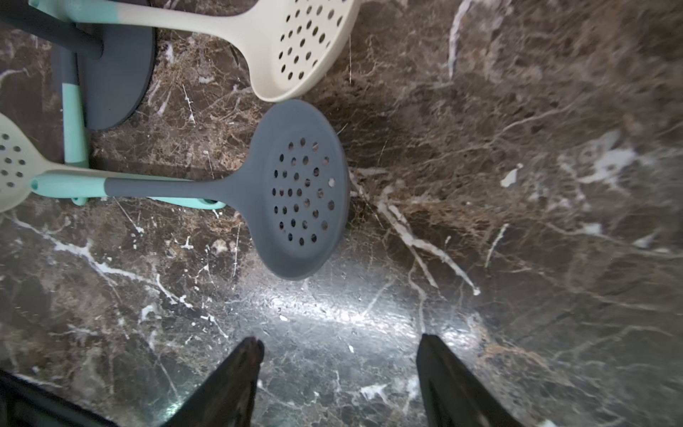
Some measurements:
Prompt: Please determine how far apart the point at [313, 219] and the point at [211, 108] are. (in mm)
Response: 135 millimetres

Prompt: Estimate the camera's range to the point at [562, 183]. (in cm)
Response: 13.5 centimetres

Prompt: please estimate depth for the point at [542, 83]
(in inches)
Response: 5.4 inches

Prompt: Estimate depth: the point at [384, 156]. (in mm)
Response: 161 millimetres

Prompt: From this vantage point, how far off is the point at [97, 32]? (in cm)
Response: 22.4 centimetres

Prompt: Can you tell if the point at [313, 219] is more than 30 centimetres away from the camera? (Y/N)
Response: N

